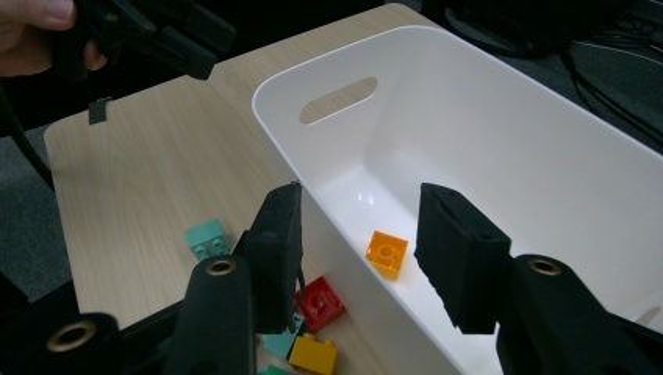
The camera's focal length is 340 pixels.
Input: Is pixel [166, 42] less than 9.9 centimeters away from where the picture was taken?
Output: no
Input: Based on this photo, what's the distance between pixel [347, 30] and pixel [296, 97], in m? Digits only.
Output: 0.357
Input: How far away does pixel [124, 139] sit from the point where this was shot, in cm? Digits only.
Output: 42.0
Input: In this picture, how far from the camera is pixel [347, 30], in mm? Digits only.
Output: 568
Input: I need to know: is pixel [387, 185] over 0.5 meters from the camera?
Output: no
